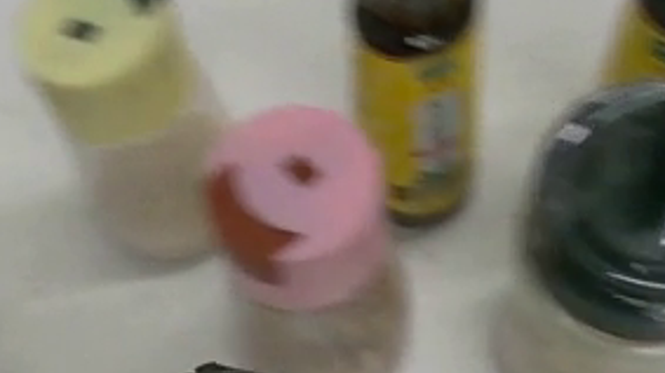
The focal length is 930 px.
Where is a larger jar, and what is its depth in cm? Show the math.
Location: (292, 174)
Edge pixels: (236, 273), (390, 239)
Apparent span = √((390 − 236)² + (273 − 239)²) = 158 px
Real span ≈ 4.3 cm
Distance from the camera = focal length × real span / apparent span = 930 × 4.3 / 158 = 25.3 cm
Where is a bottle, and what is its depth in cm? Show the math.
Location: (419, 1)
Edge pixels: (355, 24), (475, 24)
Apparent span = 475 − 355 = 120 px
Real span ≈ 3.3 cm
Distance from the camera = focal length × real span / apparent span = 930 × 3.3 / 120 = 25.6 cm
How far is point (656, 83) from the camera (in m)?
0.231
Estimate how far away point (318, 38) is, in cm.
38.5
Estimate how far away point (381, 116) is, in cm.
28.2
